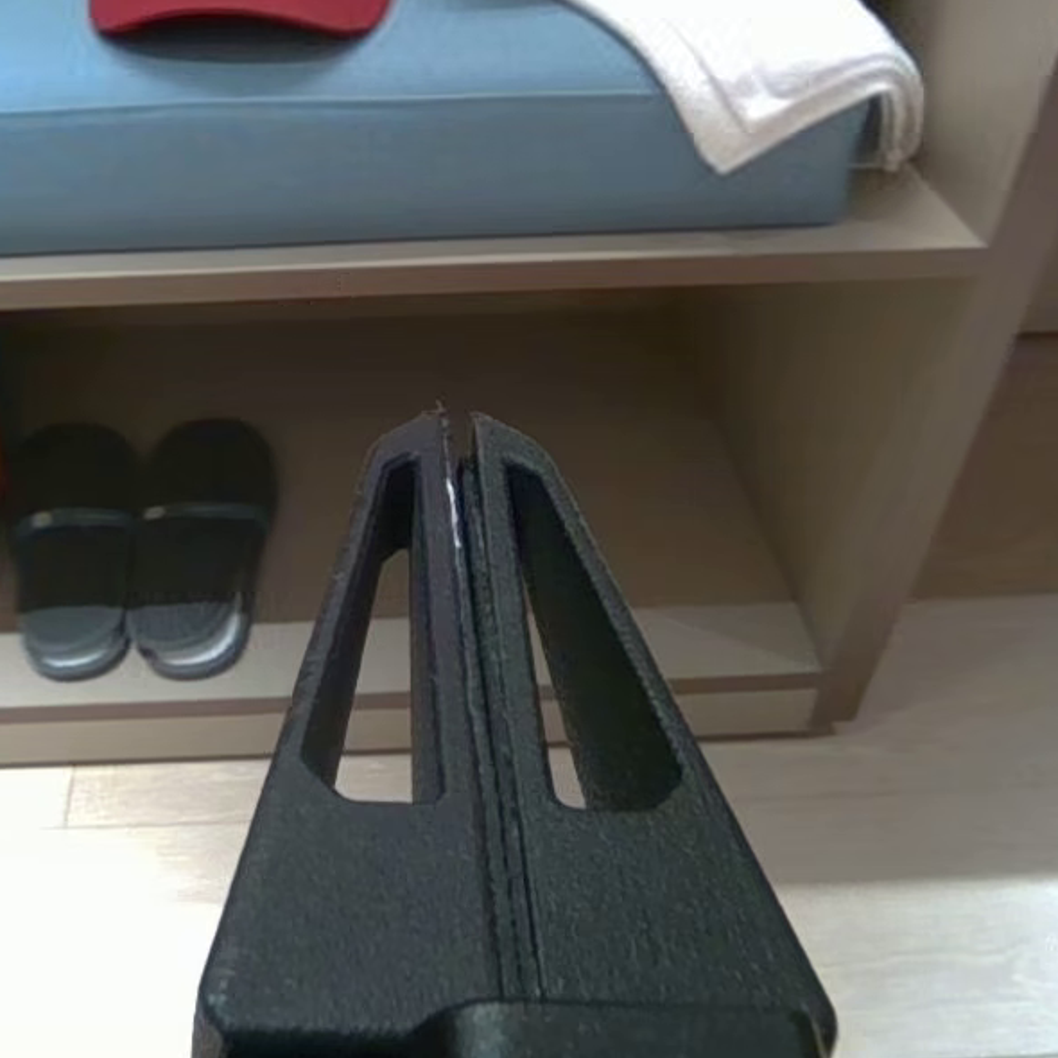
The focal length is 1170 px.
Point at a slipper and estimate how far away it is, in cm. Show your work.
Pixel: (74, 461)
Edges: (13, 552), (131, 552)
Apparent span = 131 - 13 = 118 px
Actual span: about 9.5 cm
Distance = focal length * actual span / apparent span = 1170 * 9.5 / 118 = 94.2 cm
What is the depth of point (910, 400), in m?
0.722
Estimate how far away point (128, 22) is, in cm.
60.0
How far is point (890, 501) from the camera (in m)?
0.760
